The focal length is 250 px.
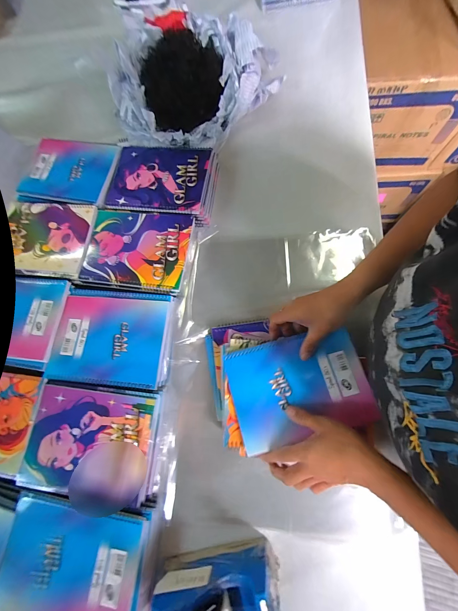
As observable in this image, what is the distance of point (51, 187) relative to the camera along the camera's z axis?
0.53m

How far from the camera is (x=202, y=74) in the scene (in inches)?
19.65

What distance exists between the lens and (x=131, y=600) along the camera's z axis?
1.100ft

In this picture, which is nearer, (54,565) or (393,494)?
(393,494)

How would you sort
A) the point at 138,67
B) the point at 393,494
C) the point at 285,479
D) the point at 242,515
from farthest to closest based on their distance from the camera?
the point at 138,67 → the point at 242,515 → the point at 285,479 → the point at 393,494

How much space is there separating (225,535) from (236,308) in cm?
35.4

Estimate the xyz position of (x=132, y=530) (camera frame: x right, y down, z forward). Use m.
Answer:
(-0.135, 0.315, 0.350)

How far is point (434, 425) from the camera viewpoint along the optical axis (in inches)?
7.97

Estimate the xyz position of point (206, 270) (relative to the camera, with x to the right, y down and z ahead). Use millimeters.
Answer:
(-45, -71, 501)

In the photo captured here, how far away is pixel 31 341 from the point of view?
43.7 cm

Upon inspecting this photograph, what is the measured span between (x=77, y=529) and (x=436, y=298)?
0.53 m

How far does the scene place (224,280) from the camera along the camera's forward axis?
0.49 metres

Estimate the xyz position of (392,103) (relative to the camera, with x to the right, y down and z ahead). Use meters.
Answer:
(0.426, -0.528, 0.653)

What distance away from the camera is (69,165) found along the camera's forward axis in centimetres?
54.4

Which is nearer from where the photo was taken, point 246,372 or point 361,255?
point 246,372

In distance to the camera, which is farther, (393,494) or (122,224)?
(122,224)

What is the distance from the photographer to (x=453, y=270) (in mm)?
195

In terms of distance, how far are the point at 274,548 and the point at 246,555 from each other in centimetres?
4.7

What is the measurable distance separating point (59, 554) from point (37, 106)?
976 mm

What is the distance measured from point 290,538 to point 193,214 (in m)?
0.56

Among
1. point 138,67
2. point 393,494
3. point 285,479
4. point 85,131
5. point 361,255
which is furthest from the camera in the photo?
point 85,131

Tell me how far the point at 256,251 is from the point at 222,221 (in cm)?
9.6

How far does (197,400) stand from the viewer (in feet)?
1.43
